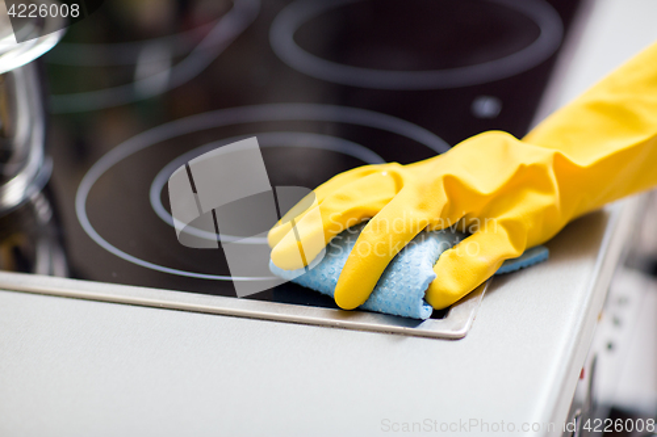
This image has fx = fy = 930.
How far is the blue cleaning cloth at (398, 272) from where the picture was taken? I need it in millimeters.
About 574 mm
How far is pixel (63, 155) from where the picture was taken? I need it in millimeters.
About 759 mm
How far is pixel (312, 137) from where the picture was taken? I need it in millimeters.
About 766 mm
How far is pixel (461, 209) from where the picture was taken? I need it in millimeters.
About 610 mm
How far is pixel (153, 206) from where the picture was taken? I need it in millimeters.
About 681 mm
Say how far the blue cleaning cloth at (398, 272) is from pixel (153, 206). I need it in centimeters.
About 20.7 cm
